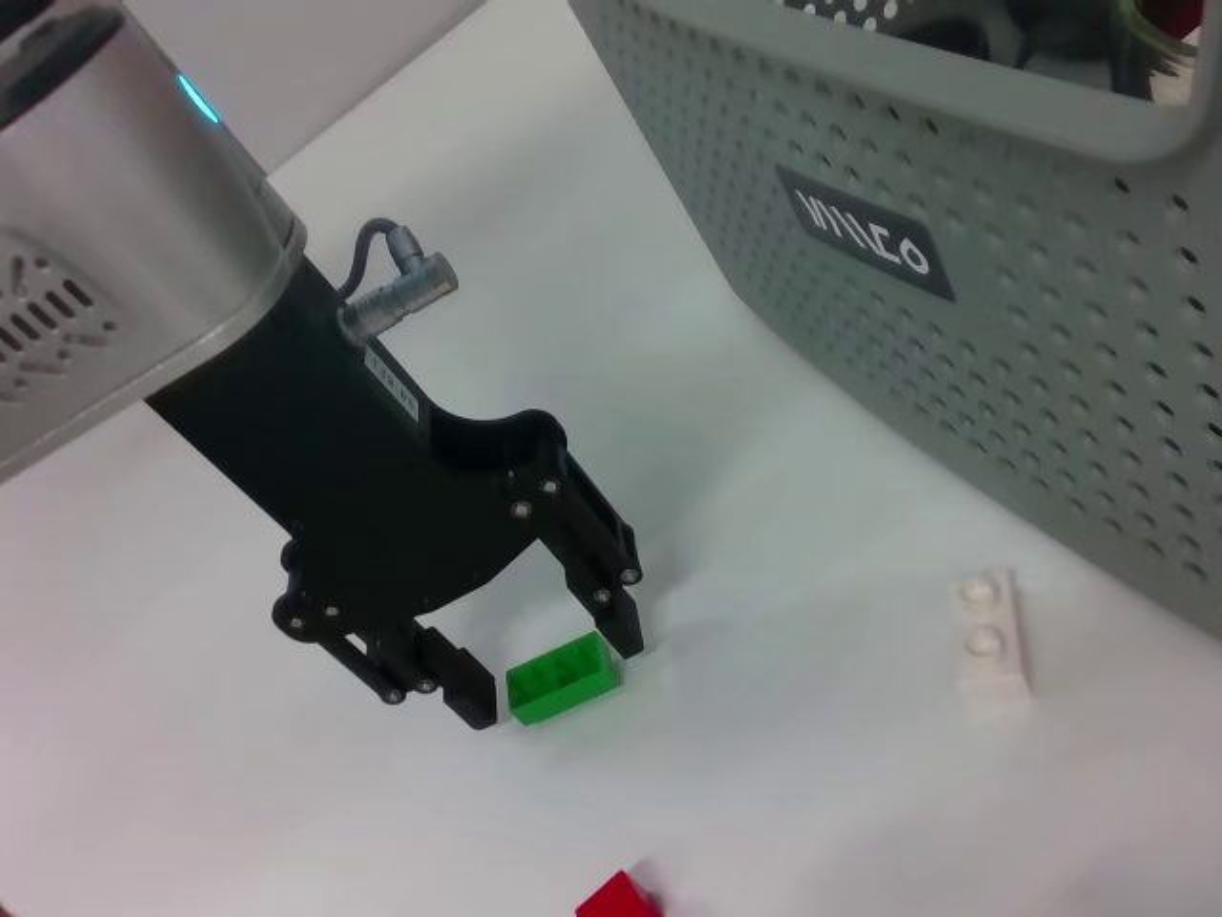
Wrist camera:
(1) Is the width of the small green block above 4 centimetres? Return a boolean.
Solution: false
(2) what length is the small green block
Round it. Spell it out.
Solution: four centimetres
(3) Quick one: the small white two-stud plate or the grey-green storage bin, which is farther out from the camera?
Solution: the small white two-stud plate
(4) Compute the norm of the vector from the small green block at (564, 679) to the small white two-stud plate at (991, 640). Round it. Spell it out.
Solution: thirteen centimetres
